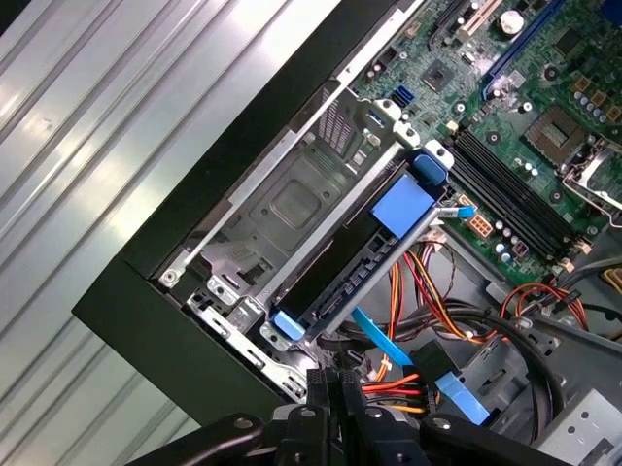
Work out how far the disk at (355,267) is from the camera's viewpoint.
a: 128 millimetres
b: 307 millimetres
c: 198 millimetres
c
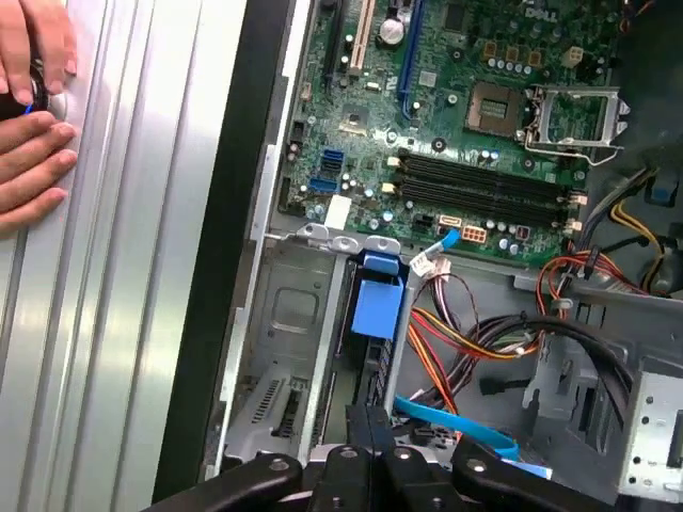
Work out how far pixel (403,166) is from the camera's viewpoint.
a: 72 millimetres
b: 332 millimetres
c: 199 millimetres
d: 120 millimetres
b
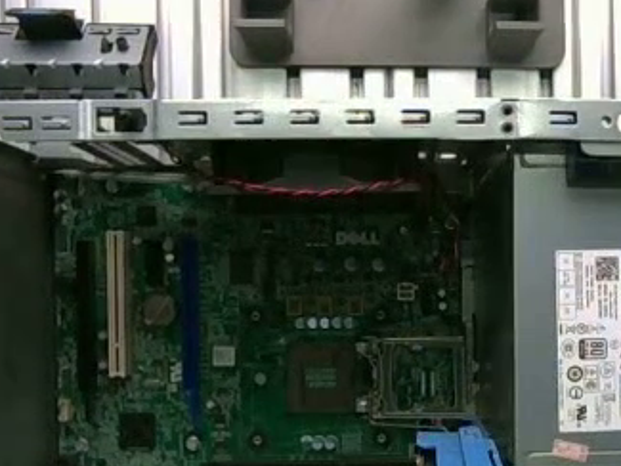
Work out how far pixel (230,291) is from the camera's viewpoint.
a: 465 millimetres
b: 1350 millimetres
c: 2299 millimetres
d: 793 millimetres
a
